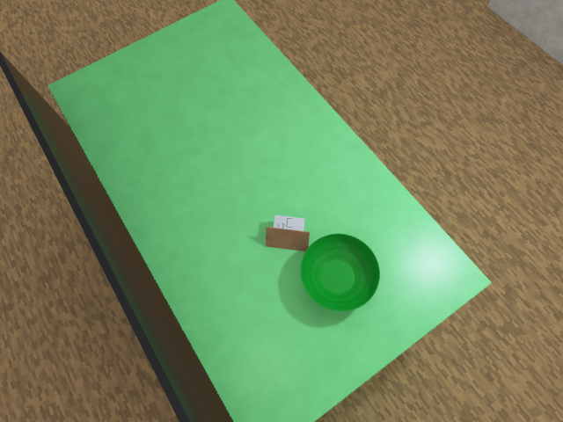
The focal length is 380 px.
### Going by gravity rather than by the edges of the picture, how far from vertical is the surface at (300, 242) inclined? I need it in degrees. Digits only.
36

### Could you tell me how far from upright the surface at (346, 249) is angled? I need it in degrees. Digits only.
48

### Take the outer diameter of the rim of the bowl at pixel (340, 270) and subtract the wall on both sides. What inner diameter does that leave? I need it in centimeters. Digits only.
22

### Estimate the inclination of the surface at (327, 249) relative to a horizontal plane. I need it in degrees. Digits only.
42

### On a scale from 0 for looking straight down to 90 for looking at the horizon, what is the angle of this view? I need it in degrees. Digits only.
23

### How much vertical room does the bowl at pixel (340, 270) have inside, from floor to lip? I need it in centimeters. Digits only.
7

